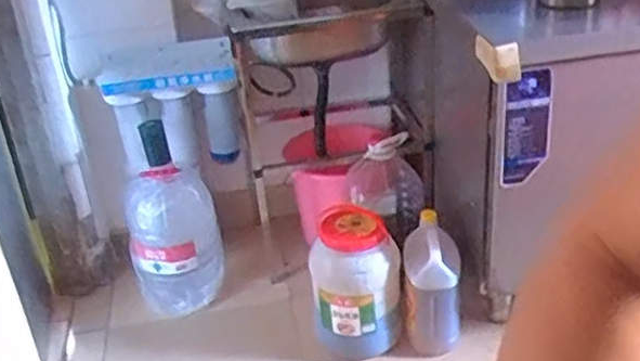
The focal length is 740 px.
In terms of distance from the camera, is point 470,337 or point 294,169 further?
point 294,169

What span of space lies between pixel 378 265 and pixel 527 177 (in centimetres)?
38.8

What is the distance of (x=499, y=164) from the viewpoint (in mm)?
1525

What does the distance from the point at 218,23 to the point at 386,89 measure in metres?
0.52

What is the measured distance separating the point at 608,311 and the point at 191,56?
1.83 metres

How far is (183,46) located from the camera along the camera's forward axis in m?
1.99

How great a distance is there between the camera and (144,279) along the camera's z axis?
1990mm

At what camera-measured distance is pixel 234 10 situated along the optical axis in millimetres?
1952

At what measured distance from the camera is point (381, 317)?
1.73m

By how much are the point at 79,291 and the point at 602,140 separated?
136.2 cm

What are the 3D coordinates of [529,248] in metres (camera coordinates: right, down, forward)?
(0.457, 0.149, 1.621)

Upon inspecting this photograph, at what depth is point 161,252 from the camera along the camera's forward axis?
1900mm

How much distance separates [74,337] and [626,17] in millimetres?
1526

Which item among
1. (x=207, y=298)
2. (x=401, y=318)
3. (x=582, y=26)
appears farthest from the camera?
(x=207, y=298)

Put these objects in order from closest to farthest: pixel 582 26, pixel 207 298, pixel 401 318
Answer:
pixel 582 26 < pixel 401 318 < pixel 207 298

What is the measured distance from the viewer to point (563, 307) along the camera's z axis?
339 millimetres

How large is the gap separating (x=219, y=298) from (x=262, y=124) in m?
0.51

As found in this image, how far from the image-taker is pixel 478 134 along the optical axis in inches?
74.79

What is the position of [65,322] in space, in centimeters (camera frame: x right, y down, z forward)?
(-65.9, 36.7, 189.8)

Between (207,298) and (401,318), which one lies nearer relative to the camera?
(401,318)

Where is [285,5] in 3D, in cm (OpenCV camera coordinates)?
(-9.7, -48.8, 205.6)

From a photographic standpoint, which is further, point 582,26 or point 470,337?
point 470,337

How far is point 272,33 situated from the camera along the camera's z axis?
1.75 metres
